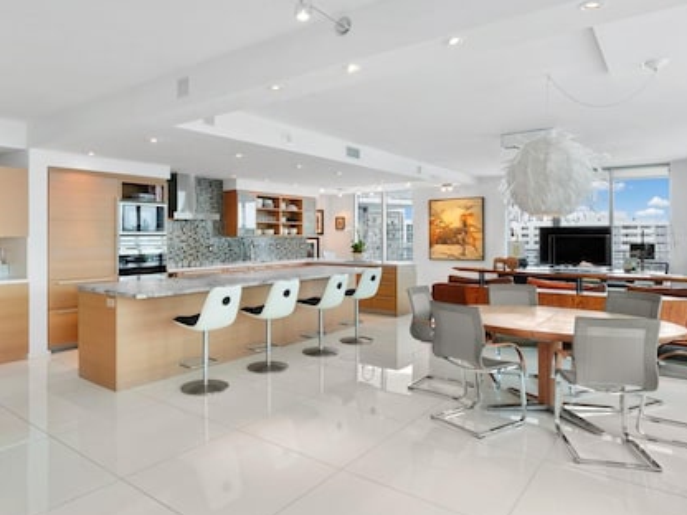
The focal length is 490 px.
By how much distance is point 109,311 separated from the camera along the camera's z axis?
4294mm

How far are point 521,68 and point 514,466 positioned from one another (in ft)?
9.15

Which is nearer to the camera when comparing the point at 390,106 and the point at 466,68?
the point at 466,68

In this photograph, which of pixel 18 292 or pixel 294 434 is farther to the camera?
pixel 18 292

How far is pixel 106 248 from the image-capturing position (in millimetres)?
6081

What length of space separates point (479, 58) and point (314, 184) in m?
6.01

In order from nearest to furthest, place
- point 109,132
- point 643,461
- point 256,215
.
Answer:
point 643,461 → point 109,132 → point 256,215

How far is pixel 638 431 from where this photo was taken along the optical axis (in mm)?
3787

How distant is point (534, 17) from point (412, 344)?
15.2 ft

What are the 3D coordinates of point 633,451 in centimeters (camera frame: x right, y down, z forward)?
(181, 122, 344)

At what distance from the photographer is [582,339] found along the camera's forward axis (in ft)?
10.8

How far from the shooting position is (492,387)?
4.74m

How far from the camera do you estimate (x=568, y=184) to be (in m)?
4.04

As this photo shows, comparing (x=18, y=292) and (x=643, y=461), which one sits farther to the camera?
(x=18, y=292)

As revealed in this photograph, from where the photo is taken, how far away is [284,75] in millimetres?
3055

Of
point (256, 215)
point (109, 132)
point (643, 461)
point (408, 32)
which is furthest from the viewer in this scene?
point (256, 215)

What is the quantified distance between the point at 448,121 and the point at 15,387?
5.13 meters

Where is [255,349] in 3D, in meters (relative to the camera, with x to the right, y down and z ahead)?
(-1.03, 1.04, 5.65)

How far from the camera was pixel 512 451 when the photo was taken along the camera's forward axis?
3.35 metres

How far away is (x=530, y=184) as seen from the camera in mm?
4116

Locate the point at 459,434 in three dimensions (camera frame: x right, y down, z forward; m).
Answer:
(0.77, 1.20, 3.56)

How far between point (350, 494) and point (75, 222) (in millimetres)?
4817

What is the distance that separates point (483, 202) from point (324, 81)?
8.21 metres
